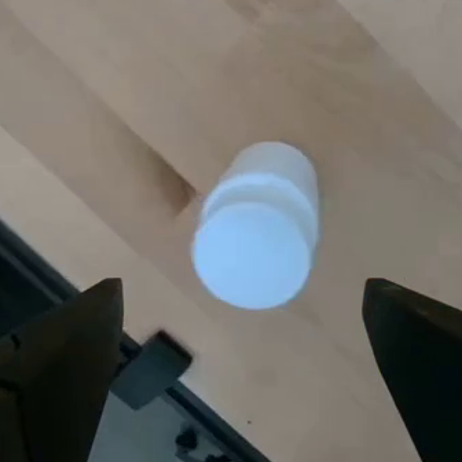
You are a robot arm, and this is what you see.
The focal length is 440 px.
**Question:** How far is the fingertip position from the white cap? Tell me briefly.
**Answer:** Distance from the fingertips to the white cap: 28mm.

